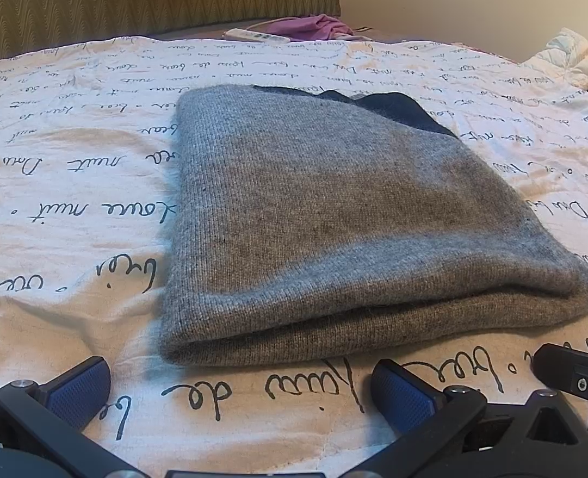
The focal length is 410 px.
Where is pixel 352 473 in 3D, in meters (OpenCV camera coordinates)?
(0.011, 0.040, 0.062)

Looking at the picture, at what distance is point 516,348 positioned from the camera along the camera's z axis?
157mm

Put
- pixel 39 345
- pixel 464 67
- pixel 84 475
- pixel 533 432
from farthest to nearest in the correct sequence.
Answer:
pixel 464 67, pixel 39 345, pixel 533 432, pixel 84 475

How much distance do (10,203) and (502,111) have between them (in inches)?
21.69

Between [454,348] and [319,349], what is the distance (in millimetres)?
60

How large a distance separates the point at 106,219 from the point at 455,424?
18.8 centimetres

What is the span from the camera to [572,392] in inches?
5.06

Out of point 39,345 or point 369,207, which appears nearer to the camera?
point 39,345

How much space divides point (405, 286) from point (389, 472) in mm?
86

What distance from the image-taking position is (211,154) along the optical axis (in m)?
0.182

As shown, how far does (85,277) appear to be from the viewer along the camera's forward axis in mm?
156

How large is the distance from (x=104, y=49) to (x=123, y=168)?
1.695 feet

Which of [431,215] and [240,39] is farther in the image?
[240,39]

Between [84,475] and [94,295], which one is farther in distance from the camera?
[94,295]

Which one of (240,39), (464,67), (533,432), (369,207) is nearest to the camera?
(533,432)

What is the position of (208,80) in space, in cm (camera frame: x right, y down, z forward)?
(-9.8, -19.3, 45.6)

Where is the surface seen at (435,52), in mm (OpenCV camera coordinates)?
(309, -398, 765)

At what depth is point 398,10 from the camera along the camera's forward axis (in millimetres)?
1819

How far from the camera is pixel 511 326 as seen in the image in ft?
0.531

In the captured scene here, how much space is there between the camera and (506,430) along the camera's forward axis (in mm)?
81

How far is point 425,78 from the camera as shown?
57.5cm

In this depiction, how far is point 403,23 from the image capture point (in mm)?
1841

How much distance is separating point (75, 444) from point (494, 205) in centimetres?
21.8
